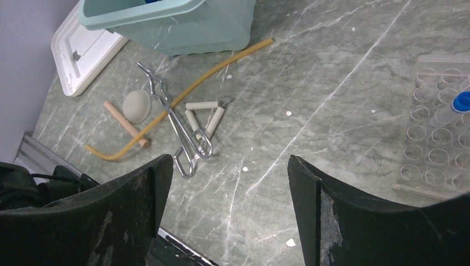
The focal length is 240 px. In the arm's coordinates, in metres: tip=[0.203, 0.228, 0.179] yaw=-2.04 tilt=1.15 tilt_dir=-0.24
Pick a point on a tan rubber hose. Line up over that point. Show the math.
Tan rubber hose: at (108, 157)
Where the gripper would land: (296, 175)
Gap right in the picture ~ -0.344 m
Gap up in the picture ~ 0.037 m
Picture right, in the arm's axes = (cos(yaw), sin(yaw)) = (cos(-2.04), sin(-2.04)) = (-0.452, -0.892)
Picture up, in the arm's axes = (-sin(yaw), cos(yaw)) = (0.892, -0.452)
Move = gap right * picture right + gap up * picture up = -0.344 * (-0.452, -0.892) + 0.037 * (0.892, -0.452) = (0.188, 0.290) m
New position = tip + move = (0.203, 0.228) + (0.188, 0.290) = (0.391, 0.518) m
Length of the move = sqrt(0.188**2 + 0.290**2) = 0.346 m
Lined up to begin with (within 0.02 m)? 0.346 >= 0.02, so no
